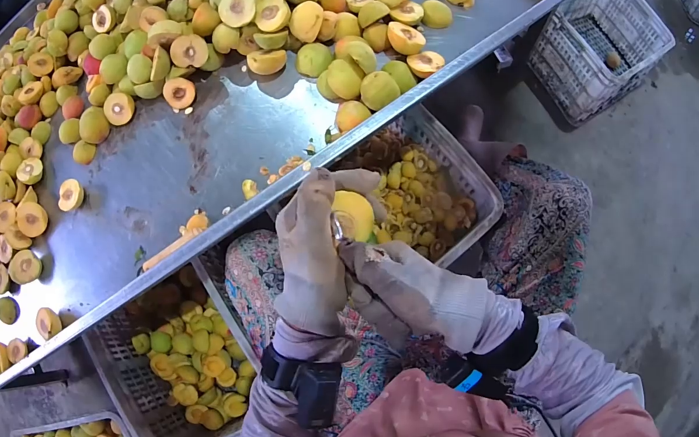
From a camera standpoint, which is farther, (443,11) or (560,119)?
(560,119)

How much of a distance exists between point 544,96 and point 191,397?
1.26m

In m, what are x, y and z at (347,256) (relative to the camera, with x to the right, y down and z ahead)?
(-0.001, 0.032, 0.298)

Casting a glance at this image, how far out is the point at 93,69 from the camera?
529 mm

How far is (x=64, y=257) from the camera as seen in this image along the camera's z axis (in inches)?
19.89

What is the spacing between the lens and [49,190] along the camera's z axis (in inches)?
21.03

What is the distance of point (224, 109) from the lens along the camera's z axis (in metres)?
0.55

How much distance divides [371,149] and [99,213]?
1.880ft

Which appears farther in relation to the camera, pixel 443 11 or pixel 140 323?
pixel 140 323

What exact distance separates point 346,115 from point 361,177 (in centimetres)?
24.5

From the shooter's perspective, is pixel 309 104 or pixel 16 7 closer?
pixel 309 104

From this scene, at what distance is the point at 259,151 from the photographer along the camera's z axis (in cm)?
53.4

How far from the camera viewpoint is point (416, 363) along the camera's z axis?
20.72 inches

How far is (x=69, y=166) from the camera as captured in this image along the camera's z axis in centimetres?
54.4

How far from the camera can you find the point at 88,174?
538 mm

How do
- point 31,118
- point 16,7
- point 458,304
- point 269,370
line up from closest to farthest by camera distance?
point 458,304, point 269,370, point 31,118, point 16,7

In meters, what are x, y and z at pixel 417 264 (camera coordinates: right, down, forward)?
(0.057, 0.038, 0.294)

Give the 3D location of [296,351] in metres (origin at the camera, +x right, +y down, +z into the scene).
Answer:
(-0.043, 0.117, 0.299)

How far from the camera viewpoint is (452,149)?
2.126ft

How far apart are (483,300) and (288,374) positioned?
0.592 ft

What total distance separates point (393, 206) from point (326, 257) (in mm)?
461

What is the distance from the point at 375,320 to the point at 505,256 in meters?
0.30

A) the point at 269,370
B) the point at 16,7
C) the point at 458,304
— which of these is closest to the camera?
the point at 458,304
